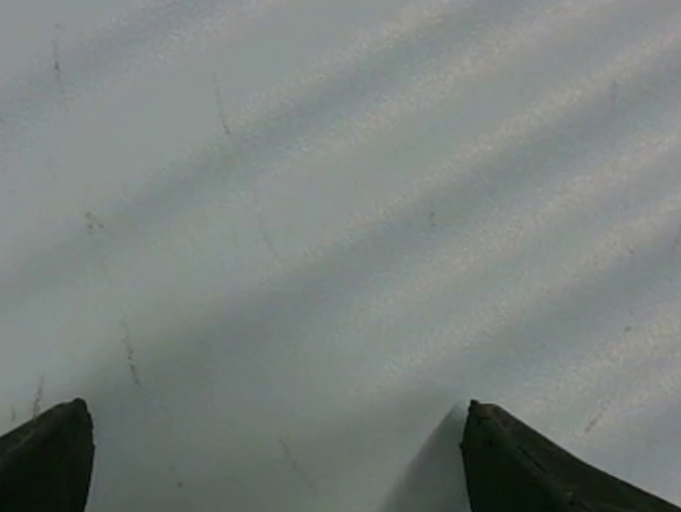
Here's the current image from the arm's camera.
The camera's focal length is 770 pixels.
Prompt: Looking at this photo, what's the depth of the point at <668, 103>?
Response: I'd say 16.3cm.

Prompt: What's the straight distance from the point at <2, 56> over to the lid at <306, 146>?
Response: Best guess: 6.3cm.

Prompt: Where along the depth axis is the lid at <306, 146>, counting from the camera?
Response: The depth is 15.6cm.

Prompt: What's the range from the camera to the point at <28, 347>?
Response: About 14.4cm from the camera.

Prompt: Please tell me the depth of the point at <2, 56> as seen from the camera.
Response: That's 15.3cm.

Prompt: i need the depth for the point at <119, 384>
Response: That's 14.4cm.

